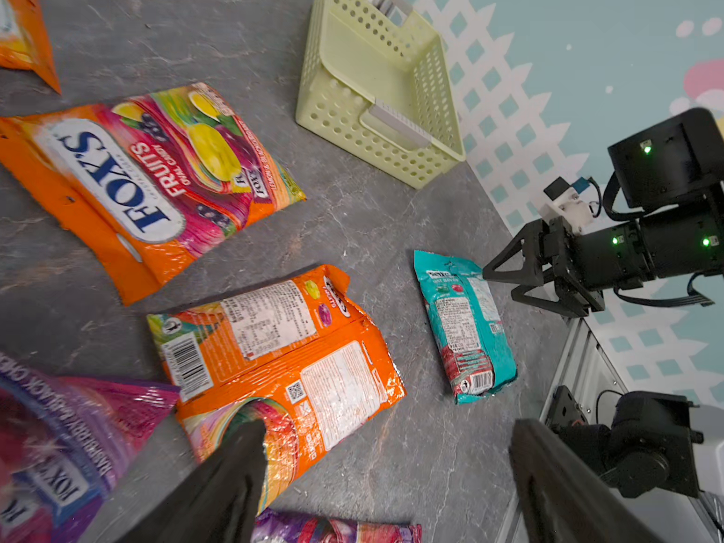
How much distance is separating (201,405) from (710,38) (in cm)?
70.2

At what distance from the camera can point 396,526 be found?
9.64 inches

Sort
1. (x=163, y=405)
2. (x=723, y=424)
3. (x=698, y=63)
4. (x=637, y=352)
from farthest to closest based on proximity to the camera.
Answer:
1. (x=637, y=352)
2. (x=698, y=63)
3. (x=723, y=424)
4. (x=163, y=405)

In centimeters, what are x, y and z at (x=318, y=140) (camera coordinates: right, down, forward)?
(-5.1, -14.7, 37.6)

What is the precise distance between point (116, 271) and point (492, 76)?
0.65 metres

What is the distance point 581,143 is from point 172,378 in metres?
0.65

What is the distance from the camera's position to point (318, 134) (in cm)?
37.8

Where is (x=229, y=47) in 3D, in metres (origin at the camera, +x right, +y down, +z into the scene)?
(-0.145, -0.233, 0.353)

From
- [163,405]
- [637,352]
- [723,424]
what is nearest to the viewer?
[163,405]

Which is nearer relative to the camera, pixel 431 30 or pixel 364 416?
pixel 364 416

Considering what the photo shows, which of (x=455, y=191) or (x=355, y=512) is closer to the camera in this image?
(x=355, y=512)

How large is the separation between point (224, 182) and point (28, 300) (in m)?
0.14

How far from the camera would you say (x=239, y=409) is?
0.680ft

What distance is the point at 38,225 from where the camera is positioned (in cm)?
20.8

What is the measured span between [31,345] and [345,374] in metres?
0.19

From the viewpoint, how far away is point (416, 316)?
0.36 metres

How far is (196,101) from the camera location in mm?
279

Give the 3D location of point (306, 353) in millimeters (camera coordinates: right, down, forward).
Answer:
(-41, 58, 246)

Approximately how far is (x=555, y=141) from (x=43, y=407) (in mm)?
692

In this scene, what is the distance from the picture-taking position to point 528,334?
474mm

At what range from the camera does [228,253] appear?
26.7 centimetres

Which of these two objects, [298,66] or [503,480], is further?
[298,66]

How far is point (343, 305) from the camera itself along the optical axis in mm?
291
